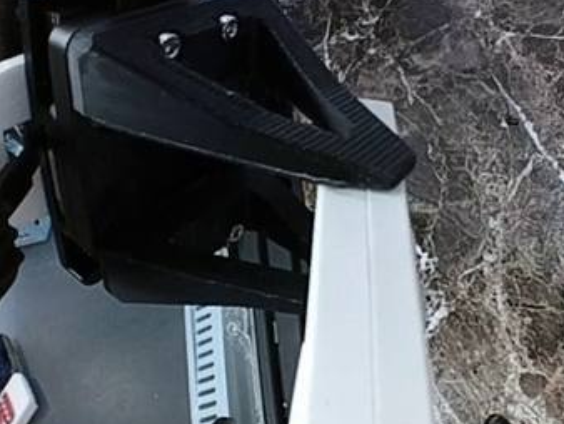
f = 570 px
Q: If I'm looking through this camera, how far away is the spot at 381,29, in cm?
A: approx. 51.6 cm
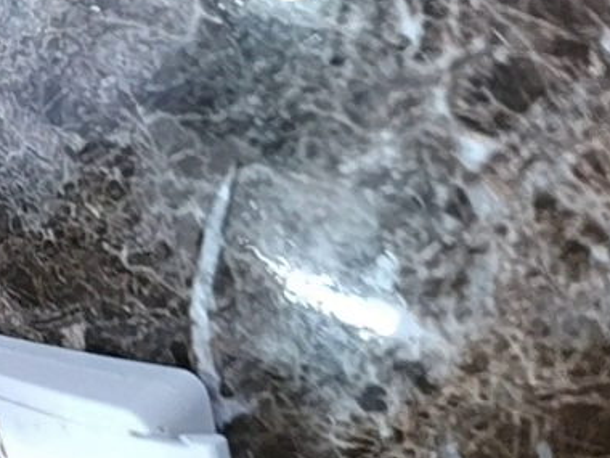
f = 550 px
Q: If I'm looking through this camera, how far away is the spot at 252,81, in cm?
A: approx. 9.0 cm
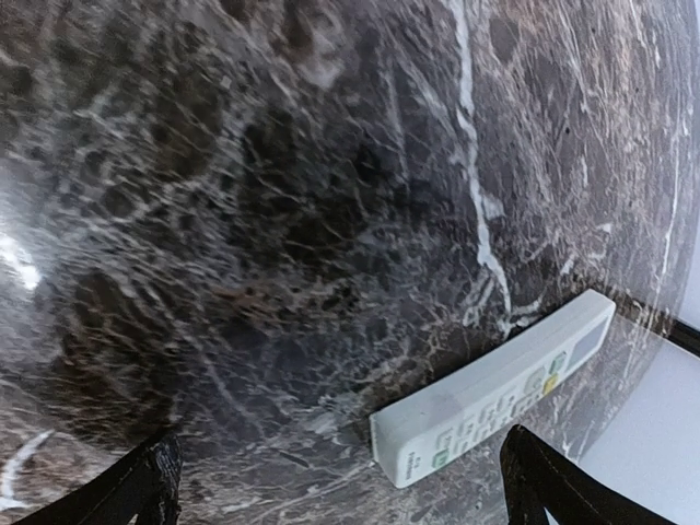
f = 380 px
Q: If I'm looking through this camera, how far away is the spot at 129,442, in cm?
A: approx. 9.2 cm
